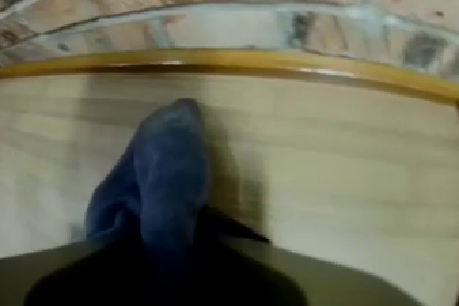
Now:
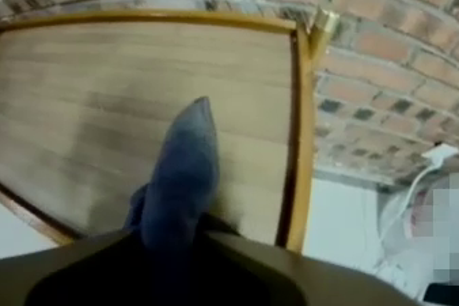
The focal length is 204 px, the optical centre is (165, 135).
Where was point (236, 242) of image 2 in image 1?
on the gripper
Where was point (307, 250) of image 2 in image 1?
[366, 270]
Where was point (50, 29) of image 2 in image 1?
[35, 83]
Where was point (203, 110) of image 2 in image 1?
moved
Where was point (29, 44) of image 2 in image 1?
[10, 110]
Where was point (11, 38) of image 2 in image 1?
out of view
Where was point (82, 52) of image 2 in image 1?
[90, 145]
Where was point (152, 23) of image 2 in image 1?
[221, 78]
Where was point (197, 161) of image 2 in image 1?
moved
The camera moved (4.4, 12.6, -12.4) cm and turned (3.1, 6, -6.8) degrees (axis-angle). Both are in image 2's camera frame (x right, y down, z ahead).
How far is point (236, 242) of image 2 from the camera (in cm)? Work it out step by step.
Match in image 1: it moves with the camera, so can't triangulate
Depth: about 7.6 cm
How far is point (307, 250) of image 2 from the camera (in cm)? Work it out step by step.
Match in image 1: (366, 270)
Lens distortion: too large to triangulate
Depth: about 59.8 cm
